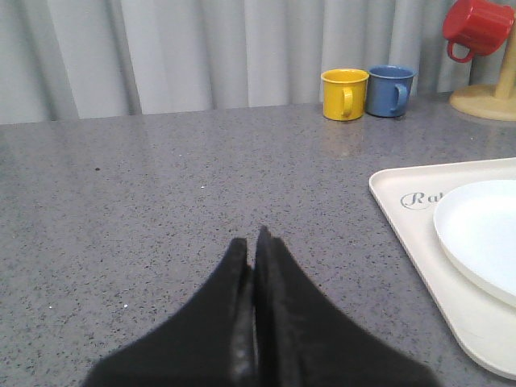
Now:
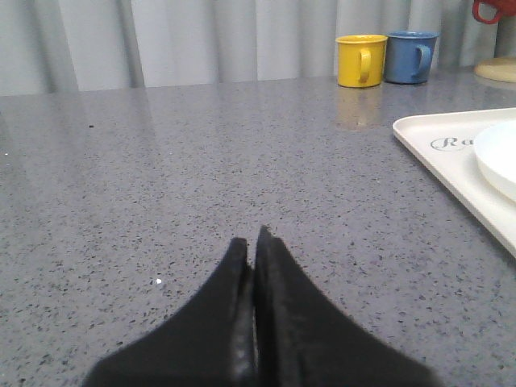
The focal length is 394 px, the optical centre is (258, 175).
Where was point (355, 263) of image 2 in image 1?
hidden
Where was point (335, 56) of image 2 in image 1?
[321, 86]
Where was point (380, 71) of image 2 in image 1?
[361, 105]
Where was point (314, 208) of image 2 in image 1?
hidden
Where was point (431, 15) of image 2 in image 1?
[411, 47]
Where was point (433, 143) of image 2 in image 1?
[403, 199]
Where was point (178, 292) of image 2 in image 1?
hidden
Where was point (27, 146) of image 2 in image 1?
[40, 194]
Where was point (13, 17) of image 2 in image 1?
[13, 50]
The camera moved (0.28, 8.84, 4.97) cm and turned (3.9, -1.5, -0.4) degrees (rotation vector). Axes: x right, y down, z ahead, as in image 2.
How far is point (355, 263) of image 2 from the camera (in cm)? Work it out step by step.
Same point in image 1: hidden, so can't triangulate
Depth by eye: about 23.2 cm
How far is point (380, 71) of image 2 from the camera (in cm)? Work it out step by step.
Same point in image 1: (361, 105)
Lens distortion: small
Without the rotation = (361, 105) rotated by (-3.9, 1.5, 0.4) degrees = (371, 133)
Parallax in y = 133 - 71 = 62 px
Pixels from centre = 133 - 175 = -42 px
Depth = (focal length * move down - pixels from centre * move ahead) / parallax = (394 * 8.84 - (-42) * 4.97) / 62 = (3482.96 - (-208.74)) / 62 = 3691.7 / 62 = 59.5 cm
